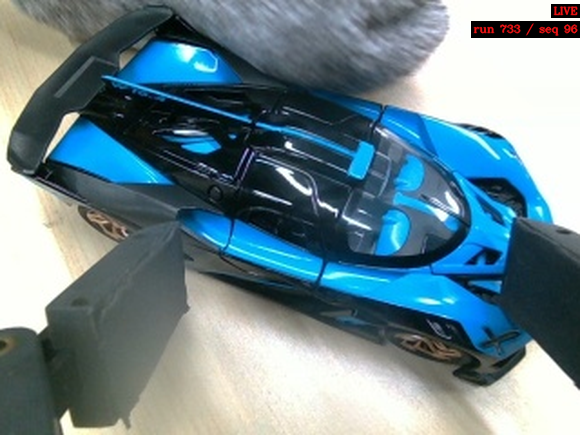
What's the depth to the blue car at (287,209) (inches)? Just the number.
3.7
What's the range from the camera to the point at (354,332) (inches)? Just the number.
4.2
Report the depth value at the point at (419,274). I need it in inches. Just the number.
3.6
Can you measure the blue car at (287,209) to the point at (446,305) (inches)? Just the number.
1.7
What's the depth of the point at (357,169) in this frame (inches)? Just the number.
3.7
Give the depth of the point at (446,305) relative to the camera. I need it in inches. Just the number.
3.5
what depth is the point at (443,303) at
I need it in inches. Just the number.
3.5
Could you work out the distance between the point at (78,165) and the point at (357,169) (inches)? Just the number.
2.7
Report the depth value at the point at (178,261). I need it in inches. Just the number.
3.6
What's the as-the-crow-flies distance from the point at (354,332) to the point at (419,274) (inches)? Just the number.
1.0
